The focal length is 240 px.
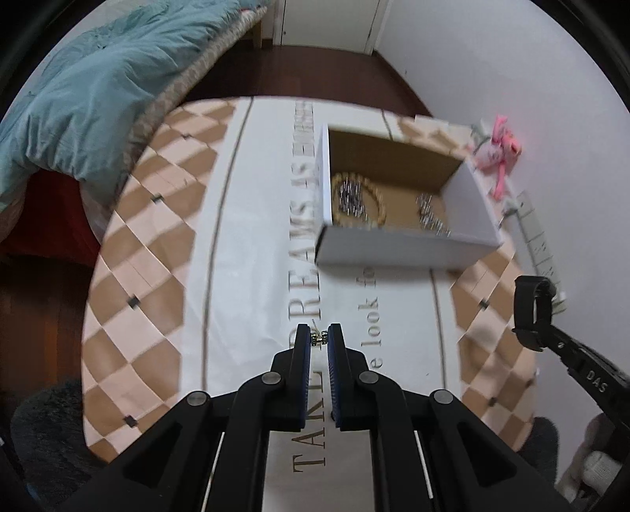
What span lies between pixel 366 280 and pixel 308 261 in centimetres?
5.8

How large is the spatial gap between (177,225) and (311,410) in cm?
22.0

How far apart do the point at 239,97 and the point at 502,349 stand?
4.743ft

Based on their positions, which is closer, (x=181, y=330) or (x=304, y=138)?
(x=181, y=330)

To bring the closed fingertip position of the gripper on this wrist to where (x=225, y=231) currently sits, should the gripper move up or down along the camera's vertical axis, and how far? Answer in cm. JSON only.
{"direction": "up", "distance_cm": 7.0}

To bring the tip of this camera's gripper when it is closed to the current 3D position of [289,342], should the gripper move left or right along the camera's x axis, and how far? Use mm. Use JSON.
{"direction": "left", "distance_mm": 22}

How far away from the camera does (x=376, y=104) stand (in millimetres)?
1154

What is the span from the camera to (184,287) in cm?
19.8

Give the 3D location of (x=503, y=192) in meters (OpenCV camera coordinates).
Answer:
(0.695, -0.281, 0.670)

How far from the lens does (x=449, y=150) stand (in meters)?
0.345

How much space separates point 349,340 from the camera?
20.3 centimetres

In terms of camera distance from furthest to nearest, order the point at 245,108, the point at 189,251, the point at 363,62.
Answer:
the point at 363,62, the point at 245,108, the point at 189,251

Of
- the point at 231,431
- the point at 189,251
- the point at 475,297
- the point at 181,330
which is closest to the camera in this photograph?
the point at 231,431

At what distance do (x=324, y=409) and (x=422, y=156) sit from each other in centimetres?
27.6

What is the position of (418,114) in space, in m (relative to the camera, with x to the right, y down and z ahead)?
(0.635, -0.957, 1.191)

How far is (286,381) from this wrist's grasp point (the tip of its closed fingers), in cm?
5.6

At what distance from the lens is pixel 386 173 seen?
0.265m

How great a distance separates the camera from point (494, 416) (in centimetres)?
18.5

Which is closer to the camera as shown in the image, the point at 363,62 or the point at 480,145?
the point at 480,145

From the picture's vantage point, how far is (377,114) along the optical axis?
1.146 ft

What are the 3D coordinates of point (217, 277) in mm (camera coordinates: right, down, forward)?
(-91, 9, 207)

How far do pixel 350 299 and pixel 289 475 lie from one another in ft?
0.566

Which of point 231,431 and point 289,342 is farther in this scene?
point 289,342

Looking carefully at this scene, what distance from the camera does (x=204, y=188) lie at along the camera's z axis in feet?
0.795

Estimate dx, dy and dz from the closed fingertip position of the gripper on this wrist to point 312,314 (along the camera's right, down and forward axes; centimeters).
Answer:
(-0.3, 0.6, 7.7)

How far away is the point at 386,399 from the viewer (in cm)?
6.3

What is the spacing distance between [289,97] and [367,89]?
55.5 centimetres
